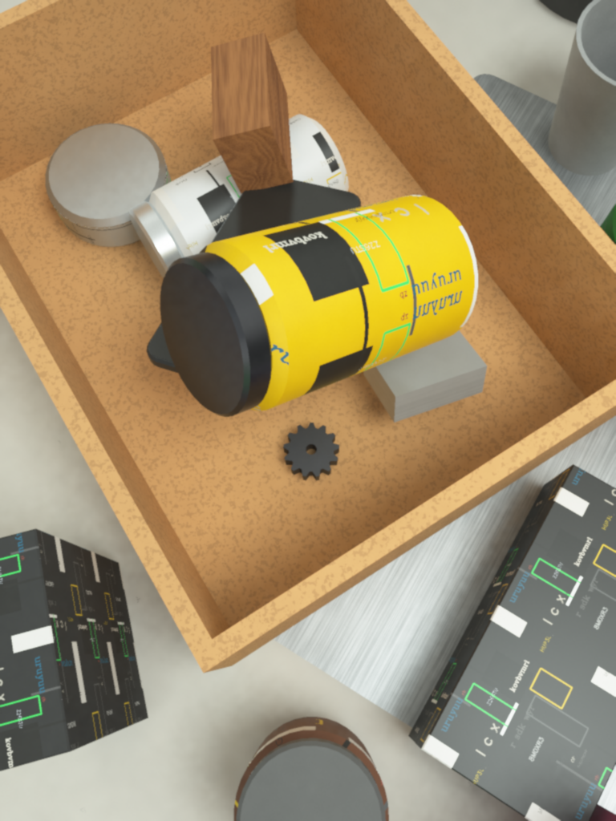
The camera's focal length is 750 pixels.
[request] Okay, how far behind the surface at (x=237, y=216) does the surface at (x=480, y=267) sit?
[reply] 3.1 inches
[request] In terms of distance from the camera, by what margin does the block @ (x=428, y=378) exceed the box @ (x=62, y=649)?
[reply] 4.7 inches
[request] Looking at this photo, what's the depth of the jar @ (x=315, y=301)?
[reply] 12.8 inches
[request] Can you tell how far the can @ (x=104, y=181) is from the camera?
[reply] 20.5 inches
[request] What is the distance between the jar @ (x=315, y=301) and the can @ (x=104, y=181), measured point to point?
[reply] 10.5 inches
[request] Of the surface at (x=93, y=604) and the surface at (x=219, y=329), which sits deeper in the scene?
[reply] the surface at (x=93, y=604)
